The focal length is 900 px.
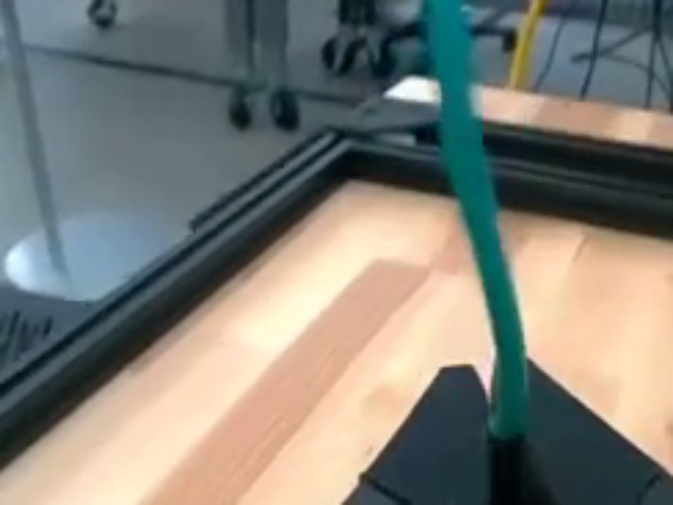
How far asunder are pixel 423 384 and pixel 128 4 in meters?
3.782

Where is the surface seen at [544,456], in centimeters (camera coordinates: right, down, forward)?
(1.8, 1.8, 7.7)

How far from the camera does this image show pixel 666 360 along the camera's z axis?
1.150ft

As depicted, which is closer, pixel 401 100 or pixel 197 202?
pixel 401 100

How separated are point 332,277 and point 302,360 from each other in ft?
0.210

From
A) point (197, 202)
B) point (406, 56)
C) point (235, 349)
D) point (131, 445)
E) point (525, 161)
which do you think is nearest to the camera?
point (131, 445)

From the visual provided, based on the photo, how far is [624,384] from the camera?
1.113 feet

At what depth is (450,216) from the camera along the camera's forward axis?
46.5 cm

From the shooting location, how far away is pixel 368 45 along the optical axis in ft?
9.906

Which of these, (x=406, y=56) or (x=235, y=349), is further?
(x=406, y=56)

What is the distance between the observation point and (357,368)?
0.355 meters

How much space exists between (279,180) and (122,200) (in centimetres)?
182.0

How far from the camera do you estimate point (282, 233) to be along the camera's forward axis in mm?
454

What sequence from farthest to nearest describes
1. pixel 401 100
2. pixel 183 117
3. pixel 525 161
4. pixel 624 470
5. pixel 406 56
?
pixel 406 56 > pixel 183 117 > pixel 401 100 > pixel 525 161 > pixel 624 470

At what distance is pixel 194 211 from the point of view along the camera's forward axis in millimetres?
2167

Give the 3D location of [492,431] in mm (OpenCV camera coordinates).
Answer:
(15, 17, 85)

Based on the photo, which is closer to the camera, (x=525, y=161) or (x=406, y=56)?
(x=525, y=161)

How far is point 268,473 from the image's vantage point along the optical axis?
0.305m

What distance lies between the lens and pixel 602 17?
185.2 cm

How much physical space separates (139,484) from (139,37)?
3275 millimetres

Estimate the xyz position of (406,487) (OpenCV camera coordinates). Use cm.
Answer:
(0.6, 1.9, 7.2)

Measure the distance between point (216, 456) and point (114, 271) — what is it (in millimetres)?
1621

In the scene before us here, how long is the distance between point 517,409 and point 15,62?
71.35 inches
